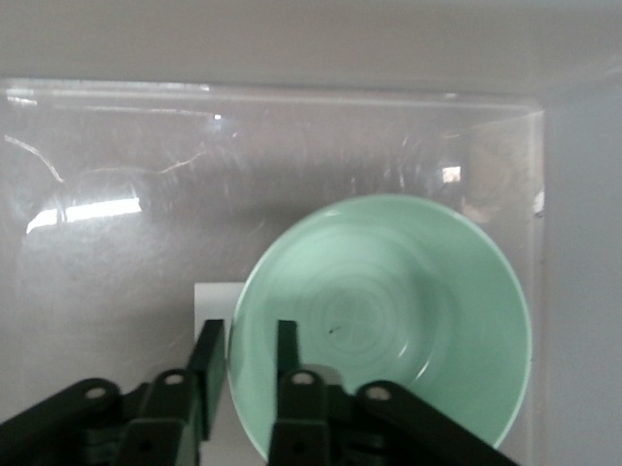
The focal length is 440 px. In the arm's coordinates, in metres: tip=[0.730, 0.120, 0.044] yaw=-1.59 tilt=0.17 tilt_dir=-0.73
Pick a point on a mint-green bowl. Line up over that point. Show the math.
Mint-green bowl: at (399, 291)
Spot straight below the gripper: (246, 347)
Error right in the image: about 0.078 m
Error up in the image: about 0.015 m
Image right, in the arm's axes = (cos(yaw), sin(yaw)) = (cos(-1.59), sin(-1.59)) = (-0.019, -1.000)
Image up, in the arm's axes = (-sin(yaw), cos(yaw)) = (1.000, -0.019)
Move = error right * image right + error up * image up = 0.078 * (-0.019, -1.000) + 0.015 * (1.000, -0.019) = (0.014, -0.078) m
Goal = tip + move = (0.730, 0.120) + (0.014, -0.078) = (0.744, 0.042) m
Distance to move = sqrt(0.014^2 + (-0.078)^2) = 0.079 m
Already lined up (within 0.02 m)? 0.079 >= 0.02, so no
